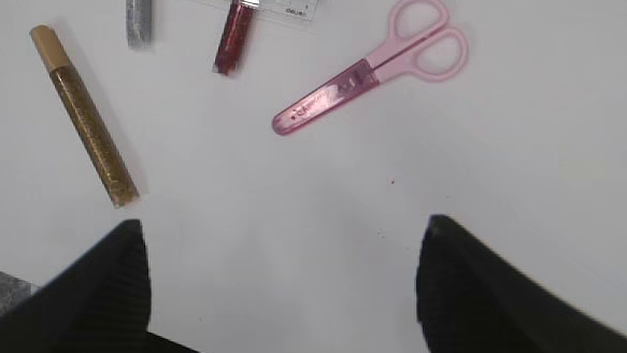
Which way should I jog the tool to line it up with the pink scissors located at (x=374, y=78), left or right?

Right, judging by the image.

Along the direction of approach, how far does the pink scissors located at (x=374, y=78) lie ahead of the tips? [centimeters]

That'd be 19.4cm.

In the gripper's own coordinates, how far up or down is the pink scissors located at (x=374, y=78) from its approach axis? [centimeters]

The gripper should go 3.2cm down.

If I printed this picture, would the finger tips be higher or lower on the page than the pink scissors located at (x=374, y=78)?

In the picture, the finger tips appear lower than the pink scissors located at (x=374, y=78).

